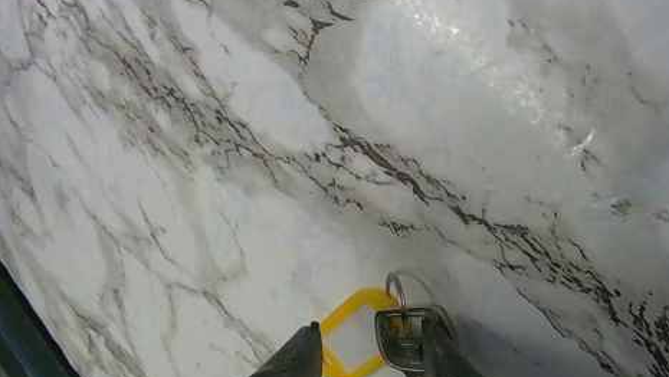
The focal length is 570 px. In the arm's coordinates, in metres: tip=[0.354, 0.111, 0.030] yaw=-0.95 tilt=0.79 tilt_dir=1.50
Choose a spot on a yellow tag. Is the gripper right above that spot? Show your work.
Yellow tag: pixel (376, 298)
Spot straight below the gripper: (404, 315)
Gap right in the image: about -0.012 m
Gap up in the image: about 0.001 m
Image right, in the arm's axes = (cos(yaw), sin(yaw)) = (cos(-0.95), sin(-0.95)) = (0.582, -0.813)
Image up, in the arm's axes = (-sin(yaw), cos(yaw)) = (0.813, 0.582)
Move = gap right * image right + gap up * image up = -0.012 * (0.582, -0.813) + 0.001 * (0.813, 0.582) = (-0.006, 0.010) m
New position = tip + move = (0.354, 0.111) + (-0.006, 0.010) = (0.348, 0.121) m
Distance to move = sqrt((-0.006)^2 + 0.010^2) = 0.012 m
Lined up (within 0.02 m)? 0.012 < 0.02, so yes
